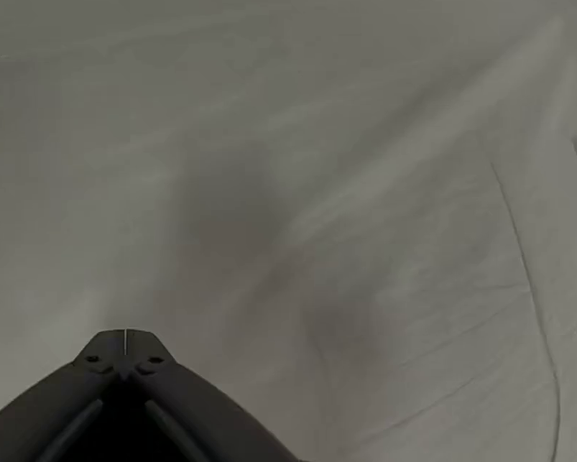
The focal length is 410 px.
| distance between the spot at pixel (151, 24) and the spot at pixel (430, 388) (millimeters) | 279 |
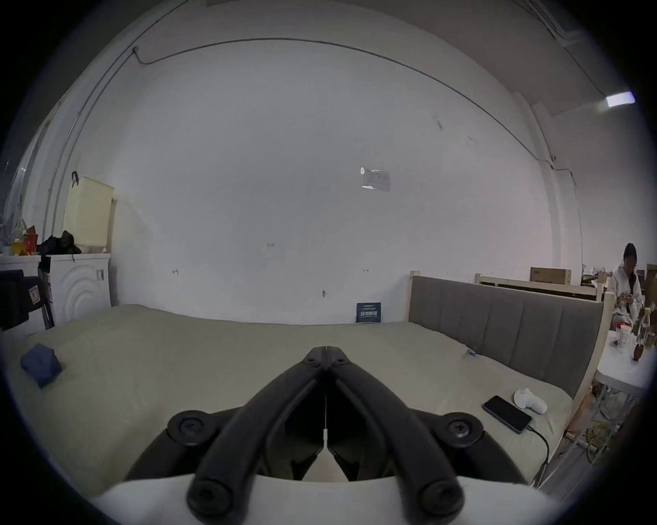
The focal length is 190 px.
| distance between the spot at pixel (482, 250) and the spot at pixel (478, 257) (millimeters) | 109 |
